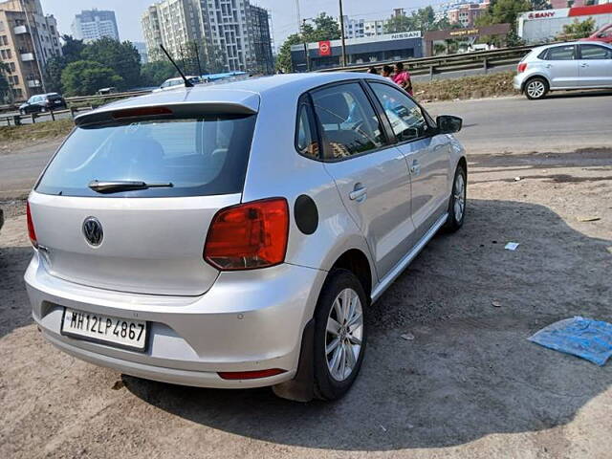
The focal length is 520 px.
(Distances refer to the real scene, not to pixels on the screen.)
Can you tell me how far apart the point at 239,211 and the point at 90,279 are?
0.93 meters

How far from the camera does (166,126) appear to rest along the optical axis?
2715mm

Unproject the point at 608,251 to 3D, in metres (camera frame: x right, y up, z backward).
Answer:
(2.64, -0.20, -4.57)

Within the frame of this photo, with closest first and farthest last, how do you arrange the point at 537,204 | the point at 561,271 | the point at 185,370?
the point at 185,370
the point at 561,271
the point at 537,204

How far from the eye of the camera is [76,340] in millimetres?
2703

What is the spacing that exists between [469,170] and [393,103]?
15.9 ft

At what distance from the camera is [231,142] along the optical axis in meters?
2.50

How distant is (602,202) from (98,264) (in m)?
5.53

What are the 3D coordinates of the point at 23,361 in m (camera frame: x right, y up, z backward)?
(-1.97, -0.92, -3.64)

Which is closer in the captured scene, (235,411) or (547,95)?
(235,411)

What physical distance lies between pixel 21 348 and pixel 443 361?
2988mm

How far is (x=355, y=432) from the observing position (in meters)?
2.64

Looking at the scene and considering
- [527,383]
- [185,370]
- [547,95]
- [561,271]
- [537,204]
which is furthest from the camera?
[547,95]

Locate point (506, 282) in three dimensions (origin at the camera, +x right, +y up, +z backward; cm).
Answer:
(162, -43, -422)

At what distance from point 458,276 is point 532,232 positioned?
1367 mm

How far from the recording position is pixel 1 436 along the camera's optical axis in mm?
2855

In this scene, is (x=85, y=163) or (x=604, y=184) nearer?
(x=85, y=163)

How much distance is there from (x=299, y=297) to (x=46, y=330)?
1.48m

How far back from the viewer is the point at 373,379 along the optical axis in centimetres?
308

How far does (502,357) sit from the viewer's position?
318cm

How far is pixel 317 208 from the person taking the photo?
8.64ft

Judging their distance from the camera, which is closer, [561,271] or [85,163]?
[85,163]

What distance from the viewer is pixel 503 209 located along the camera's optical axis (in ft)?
20.2
